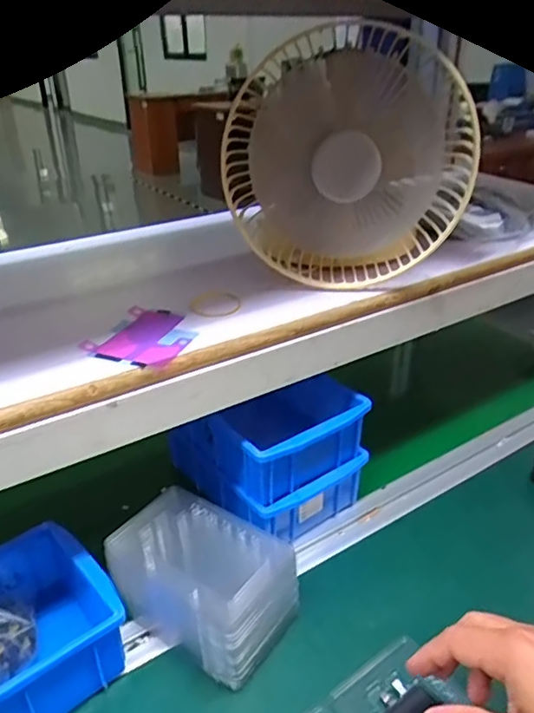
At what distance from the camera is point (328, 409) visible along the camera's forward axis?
1.840 feet

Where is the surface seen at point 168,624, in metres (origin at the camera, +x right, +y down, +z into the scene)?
(-0.077, 0.210, 0.446)

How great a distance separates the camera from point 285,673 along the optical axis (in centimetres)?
42.6

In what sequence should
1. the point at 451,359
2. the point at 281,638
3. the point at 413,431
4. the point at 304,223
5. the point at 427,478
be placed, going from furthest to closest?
1. the point at 413,431
2. the point at 451,359
3. the point at 427,478
4. the point at 304,223
5. the point at 281,638

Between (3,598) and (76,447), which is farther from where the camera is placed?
(3,598)

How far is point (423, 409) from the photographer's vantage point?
41.48 inches

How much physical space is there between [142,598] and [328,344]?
0.254 metres

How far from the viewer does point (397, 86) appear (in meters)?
0.459

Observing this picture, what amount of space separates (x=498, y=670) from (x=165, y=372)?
0.266 m

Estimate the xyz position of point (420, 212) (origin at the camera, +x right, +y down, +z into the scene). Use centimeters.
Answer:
(13.3, -12.5, 49.3)

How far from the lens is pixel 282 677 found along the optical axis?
42.4cm

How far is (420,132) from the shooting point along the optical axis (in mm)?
478

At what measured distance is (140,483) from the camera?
66.0 centimetres

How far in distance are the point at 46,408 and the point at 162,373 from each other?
7.7 centimetres

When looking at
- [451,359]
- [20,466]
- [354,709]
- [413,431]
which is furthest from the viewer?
[413,431]

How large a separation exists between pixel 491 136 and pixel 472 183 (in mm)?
1981

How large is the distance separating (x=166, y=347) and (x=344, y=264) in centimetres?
20.3

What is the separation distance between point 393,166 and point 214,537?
0.358 meters

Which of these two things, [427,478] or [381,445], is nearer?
[427,478]

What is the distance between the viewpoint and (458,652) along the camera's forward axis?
341mm

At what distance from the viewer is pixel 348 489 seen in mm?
576

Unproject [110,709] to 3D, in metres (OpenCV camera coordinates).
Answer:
(-0.111, 0.250, 0.405)
